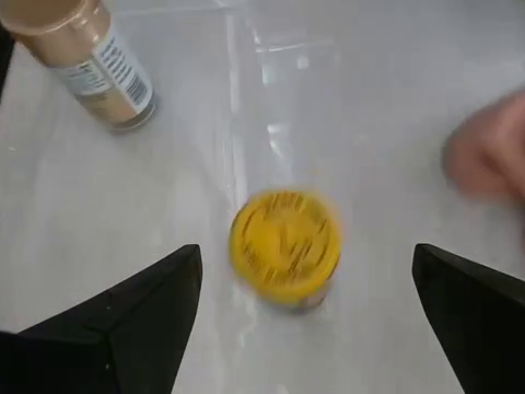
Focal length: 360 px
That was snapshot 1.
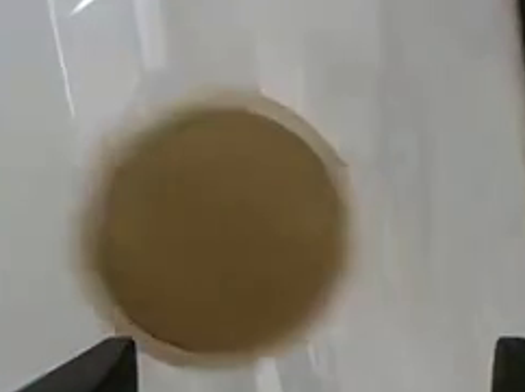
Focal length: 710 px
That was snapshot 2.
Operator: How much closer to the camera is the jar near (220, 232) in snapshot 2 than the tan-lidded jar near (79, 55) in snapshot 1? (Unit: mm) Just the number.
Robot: 81
